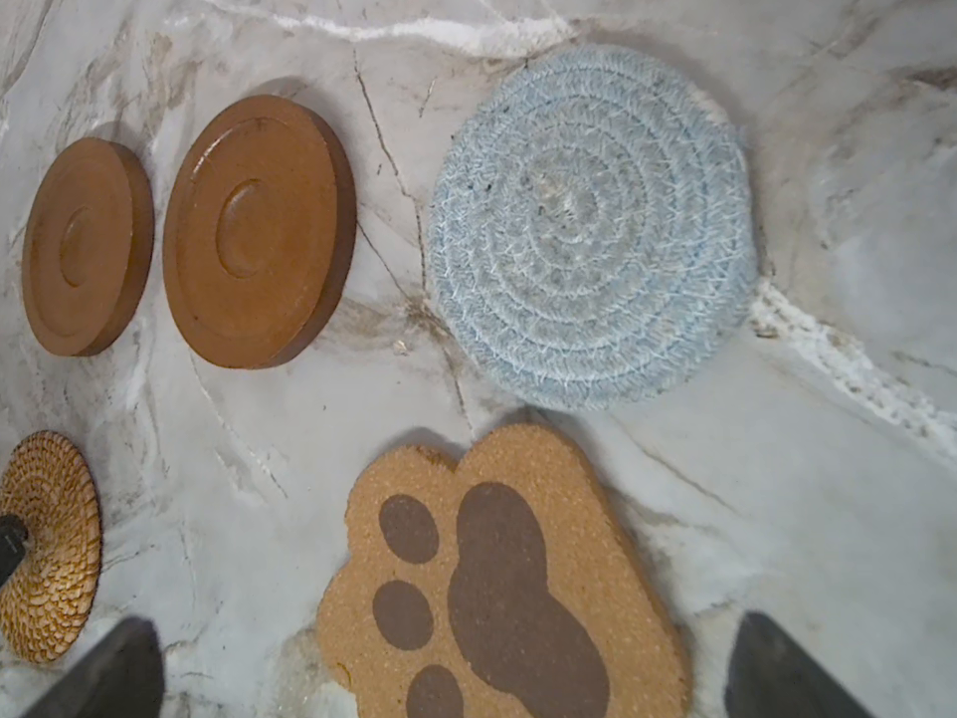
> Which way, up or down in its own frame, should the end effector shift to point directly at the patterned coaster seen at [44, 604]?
Down.
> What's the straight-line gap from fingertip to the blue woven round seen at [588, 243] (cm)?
About 12.8 cm.
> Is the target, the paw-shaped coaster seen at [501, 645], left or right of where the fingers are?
Right.
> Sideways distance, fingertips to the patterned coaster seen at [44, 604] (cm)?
Left 20.3 cm.
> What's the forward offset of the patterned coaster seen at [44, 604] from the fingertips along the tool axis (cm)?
About 16.8 cm.
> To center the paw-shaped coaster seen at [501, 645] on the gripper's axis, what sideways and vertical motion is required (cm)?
Right 1.6 cm, down 9.6 cm.
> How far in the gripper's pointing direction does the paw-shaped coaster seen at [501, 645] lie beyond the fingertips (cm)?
About 7.1 cm.
